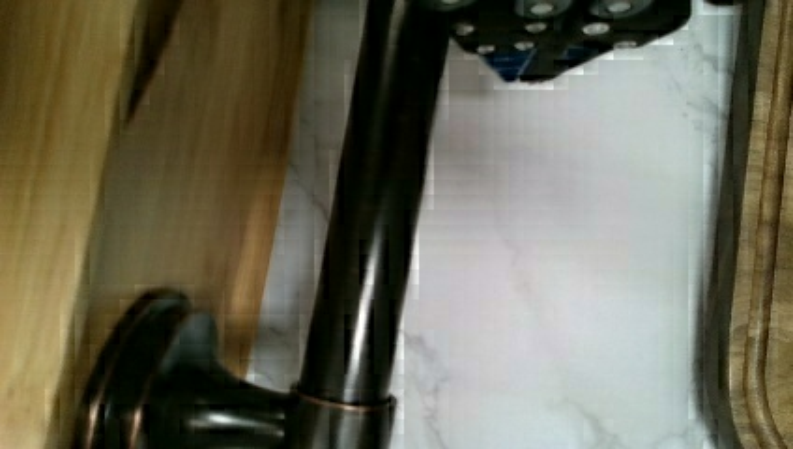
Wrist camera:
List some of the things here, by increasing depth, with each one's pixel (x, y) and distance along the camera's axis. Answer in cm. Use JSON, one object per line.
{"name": "light wooden board", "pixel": [760, 388], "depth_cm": 20.1}
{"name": "wooden cutting board", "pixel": [747, 378], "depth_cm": 20.2}

